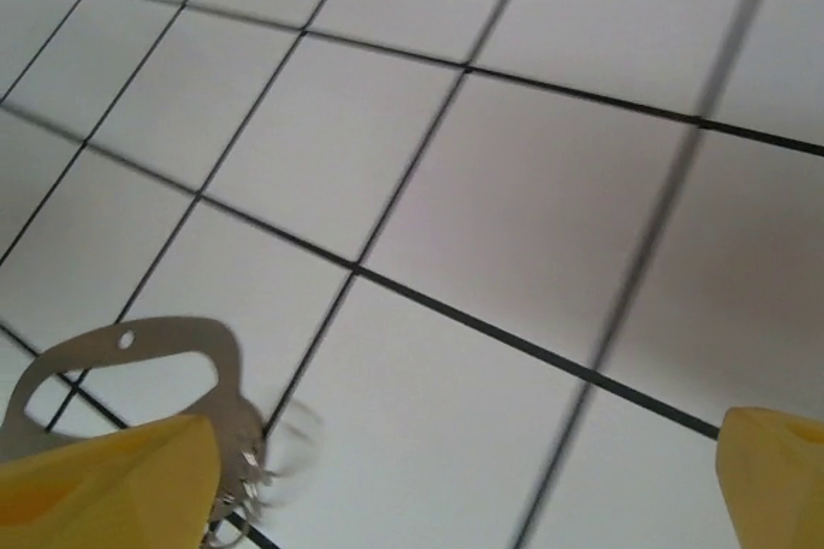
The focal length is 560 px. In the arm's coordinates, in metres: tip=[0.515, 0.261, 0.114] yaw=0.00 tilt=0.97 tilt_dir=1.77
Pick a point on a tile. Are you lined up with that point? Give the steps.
Tile: pixel (620, 9)
Spot straight below the gripper: (548, 478)
Offset right in the picture ≈ 0.048 m
Offset up in the picture ≈ 0.178 m
Picture right, in the arm's axes = (cos(yaw), sin(yaw)) = (cos(0.00), sin(0.00)) = (1.000, 0.000)
Picture up, in the arm's axes = (-sin(yaw), cos(yaw)) = (0.000, 1.000)
Move = offset right × picture right + offset up × picture up = 0.048 × (1.000, 0.000) + 0.178 × (0.000, 1.000) = (0.048, 0.178) m
Goal = tip + move = (0.515, 0.261) + (0.048, 0.178) = (0.563, 0.439) m
Length of the move = √(0.048² + 0.178²) = 0.184 m
Lined up (within 0.02 m)? 0.184 ≥ 0.02, so no
